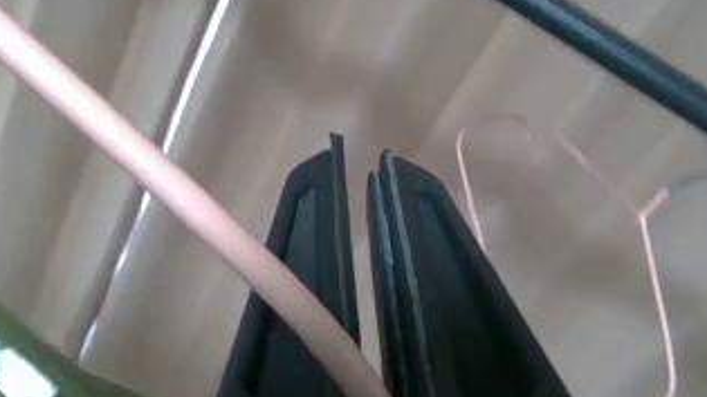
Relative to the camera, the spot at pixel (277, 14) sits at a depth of 27.5in.
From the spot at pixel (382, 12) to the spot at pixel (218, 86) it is 7.6in.
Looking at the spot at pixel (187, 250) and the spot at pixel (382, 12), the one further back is the spot at pixel (187, 250).
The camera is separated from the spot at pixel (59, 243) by 36.5in.
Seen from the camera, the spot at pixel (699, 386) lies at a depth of 31.6in.
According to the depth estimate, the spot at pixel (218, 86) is 29.8in from the camera.
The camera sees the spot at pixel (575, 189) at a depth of 28.6in.
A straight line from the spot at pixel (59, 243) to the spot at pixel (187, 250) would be 7.2in long.
